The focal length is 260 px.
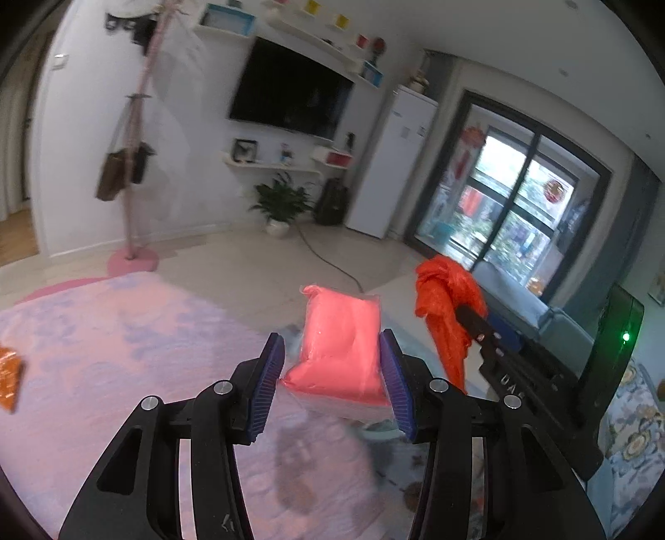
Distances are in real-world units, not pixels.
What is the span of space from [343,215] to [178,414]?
2789 mm

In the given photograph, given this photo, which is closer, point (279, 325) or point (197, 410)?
point (197, 410)

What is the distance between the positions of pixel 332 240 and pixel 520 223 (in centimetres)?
276.8

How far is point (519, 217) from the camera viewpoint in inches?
113.52

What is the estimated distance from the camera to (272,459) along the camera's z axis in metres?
0.185

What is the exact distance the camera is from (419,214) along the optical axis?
9.696 feet

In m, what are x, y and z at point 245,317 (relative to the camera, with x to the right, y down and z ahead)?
(-0.453, 0.226, 1.282)

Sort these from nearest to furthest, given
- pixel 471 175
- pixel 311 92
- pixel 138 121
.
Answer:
pixel 138 121
pixel 311 92
pixel 471 175

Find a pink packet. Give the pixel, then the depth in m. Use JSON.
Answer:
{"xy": [339, 349], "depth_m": 0.108}

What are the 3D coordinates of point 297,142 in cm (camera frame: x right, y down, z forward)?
(-28.4, -110.0, 191.5)

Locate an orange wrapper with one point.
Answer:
(11, 385)

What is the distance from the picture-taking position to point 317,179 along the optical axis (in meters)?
2.343

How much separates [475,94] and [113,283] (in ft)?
10.896

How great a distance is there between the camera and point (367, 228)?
2.770m

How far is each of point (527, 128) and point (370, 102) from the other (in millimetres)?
1748

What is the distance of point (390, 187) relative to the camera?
2.513m

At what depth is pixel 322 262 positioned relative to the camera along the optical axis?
202.2 cm

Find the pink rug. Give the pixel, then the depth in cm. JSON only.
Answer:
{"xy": [124, 353], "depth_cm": 20.1}

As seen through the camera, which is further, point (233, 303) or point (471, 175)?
point (471, 175)

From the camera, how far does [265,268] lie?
67.04 inches
